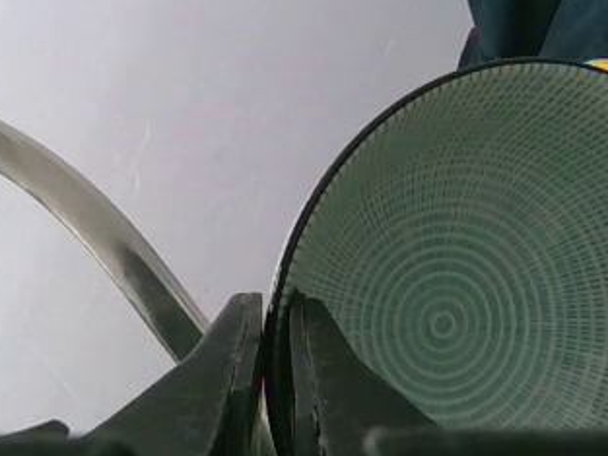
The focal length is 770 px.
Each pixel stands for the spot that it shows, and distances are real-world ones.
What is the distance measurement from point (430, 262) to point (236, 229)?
2.108 ft

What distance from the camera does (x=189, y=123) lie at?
79.4cm

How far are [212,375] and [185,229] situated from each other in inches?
28.07

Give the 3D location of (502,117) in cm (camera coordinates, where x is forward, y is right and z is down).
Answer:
(15.5, 4.0, -2.2)

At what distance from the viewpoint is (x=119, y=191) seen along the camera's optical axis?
2.608 ft

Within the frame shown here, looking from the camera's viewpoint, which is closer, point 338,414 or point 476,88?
point 338,414

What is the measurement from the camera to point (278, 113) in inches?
31.50

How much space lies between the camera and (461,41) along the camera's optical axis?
810mm

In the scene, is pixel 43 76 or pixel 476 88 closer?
pixel 476 88

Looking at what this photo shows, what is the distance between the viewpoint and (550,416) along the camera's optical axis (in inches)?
6.98

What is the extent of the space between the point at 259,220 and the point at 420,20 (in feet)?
0.89

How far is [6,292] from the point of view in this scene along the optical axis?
0.79m

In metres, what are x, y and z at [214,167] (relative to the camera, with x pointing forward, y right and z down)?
(0.800, -0.094, -0.063)

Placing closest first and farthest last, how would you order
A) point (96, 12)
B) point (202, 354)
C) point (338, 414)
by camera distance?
point (338, 414), point (202, 354), point (96, 12)

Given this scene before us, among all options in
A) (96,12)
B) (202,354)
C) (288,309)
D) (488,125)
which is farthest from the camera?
(96,12)

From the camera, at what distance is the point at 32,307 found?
0.79 metres

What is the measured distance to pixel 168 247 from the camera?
803 mm

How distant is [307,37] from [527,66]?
26.42 inches

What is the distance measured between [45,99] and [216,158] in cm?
18.6

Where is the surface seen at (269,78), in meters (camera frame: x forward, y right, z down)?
(0.796, -0.037, -0.157)

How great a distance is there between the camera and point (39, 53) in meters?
0.78

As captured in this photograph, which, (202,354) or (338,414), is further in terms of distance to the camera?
(202,354)
